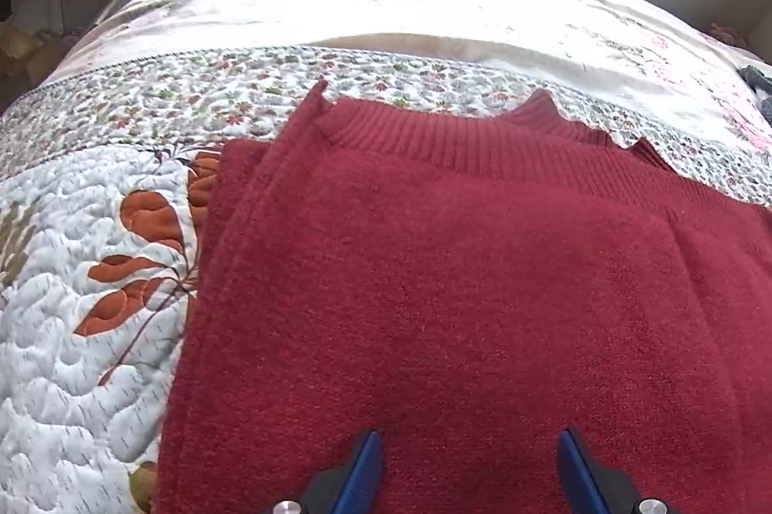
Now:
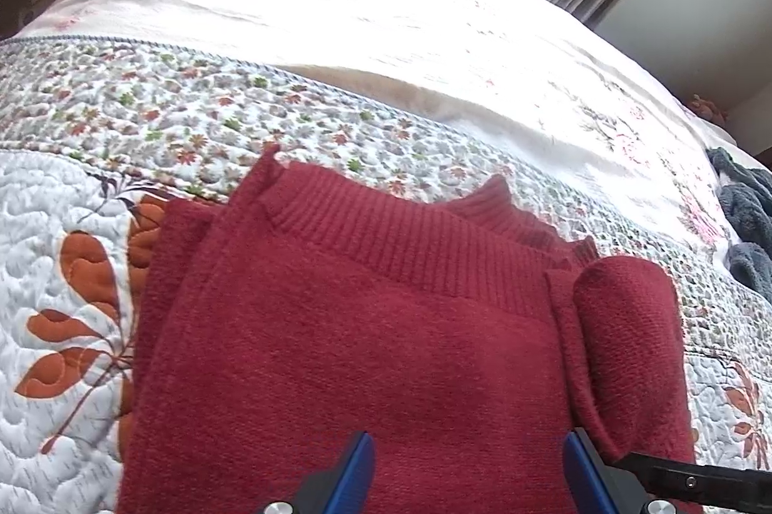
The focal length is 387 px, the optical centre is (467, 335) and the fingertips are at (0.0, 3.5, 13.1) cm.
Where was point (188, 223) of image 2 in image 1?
[246, 152]
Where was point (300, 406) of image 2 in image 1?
[377, 281]
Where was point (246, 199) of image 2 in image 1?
[300, 123]
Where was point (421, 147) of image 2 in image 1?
[460, 83]
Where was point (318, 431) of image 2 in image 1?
[399, 302]
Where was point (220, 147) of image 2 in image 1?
[266, 108]
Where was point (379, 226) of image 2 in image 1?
[435, 134]
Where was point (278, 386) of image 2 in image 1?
[351, 266]
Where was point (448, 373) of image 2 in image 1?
[533, 237]
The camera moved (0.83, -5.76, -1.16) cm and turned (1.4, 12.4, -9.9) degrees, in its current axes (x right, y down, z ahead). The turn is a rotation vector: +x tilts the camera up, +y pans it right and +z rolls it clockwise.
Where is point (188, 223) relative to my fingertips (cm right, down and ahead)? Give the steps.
Same point in image 1: (246, 152)
Lens distortion: too large to triangulate
Estimated depth ≈ 14.5 cm
Right of the camera ≈ -13.5 cm
Down from the camera ≈ -5.4 cm
From the fingertips = (right, down, depth) − fingertips = (-13.5, -5.4, 14.5) − (0.0, 3.5, 13.1) = (-13.5, -8.9, 1.4) cm
Between the fingers? no
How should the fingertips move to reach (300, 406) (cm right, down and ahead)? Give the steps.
Same point in image 1: (377, 281)
Lens distortion: small
Corrected for the turn = (377, 281) rotated by (-1.4, -12.4, 9.9) degrees = (294, 264)
Parallax in y = 264 − 406 = -142 px
Pixels from centre = 264 − 335 = -71 px
Depth = (focal length × move down − pixels from centre × move ahead) / parallax = (387 × (-5.76) − (-71) × (-1.16)) / (-142) = (-2229.12 − 82.36) / (-142) = -2311.48 / (-142) = 16.3 cm
Right of the camera ≈ -7.6 cm
Down from the camera ≈ 3.2 cm
From the fingertips = (right, down, depth) − fingertips = (-7.6, 3.2, 16.3) − (0.0, 3.5, 13.1) = (-7.6, -0.3, 3.2) cm
Between the fingers? no
